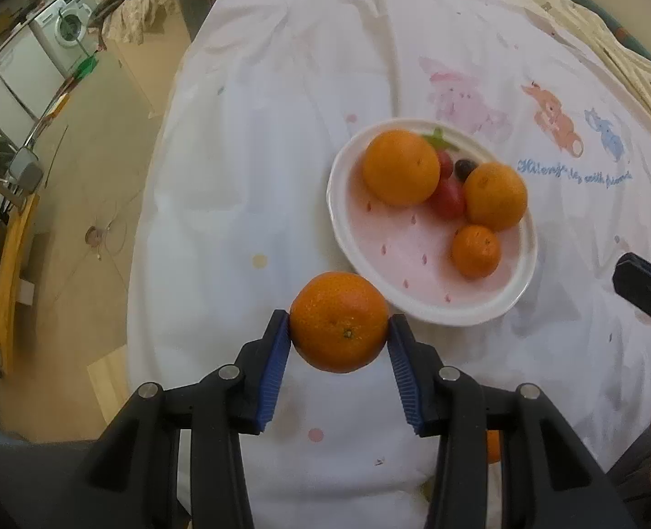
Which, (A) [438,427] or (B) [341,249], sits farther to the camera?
(B) [341,249]

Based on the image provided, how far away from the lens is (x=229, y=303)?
17.9 centimetres

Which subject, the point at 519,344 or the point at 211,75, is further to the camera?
the point at 211,75

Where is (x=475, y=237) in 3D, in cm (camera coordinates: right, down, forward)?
(11.5, -2.0, 19.4)

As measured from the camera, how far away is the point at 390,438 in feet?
0.543

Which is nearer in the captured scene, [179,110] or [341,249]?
[341,249]

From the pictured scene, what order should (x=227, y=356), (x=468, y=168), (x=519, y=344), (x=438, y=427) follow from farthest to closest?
(x=468, y=168) > (x=519, y=344) > (x=227, y=356) > (x=438, y=427)

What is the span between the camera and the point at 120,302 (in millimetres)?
702

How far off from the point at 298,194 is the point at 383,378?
0.154 metres

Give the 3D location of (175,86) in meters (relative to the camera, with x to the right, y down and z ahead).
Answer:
(-0.197, -0.224, 0.269)

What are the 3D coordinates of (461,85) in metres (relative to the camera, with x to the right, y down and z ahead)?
(0.175, -0.230, 0.277)

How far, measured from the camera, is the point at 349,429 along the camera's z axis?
167 millimetres

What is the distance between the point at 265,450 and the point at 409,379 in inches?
5.15

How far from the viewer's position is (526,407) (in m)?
0.055

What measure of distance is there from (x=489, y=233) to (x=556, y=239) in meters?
0.103

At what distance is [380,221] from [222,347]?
155mm

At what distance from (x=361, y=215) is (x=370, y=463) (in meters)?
0.189

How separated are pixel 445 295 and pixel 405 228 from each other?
65 mm

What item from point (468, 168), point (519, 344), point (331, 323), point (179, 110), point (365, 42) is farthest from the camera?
point (365, 42)

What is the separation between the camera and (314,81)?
0.258 meters

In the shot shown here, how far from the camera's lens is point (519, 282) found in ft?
0.635

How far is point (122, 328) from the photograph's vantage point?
0.683 m

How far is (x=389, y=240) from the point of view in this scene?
22.2 centimetres
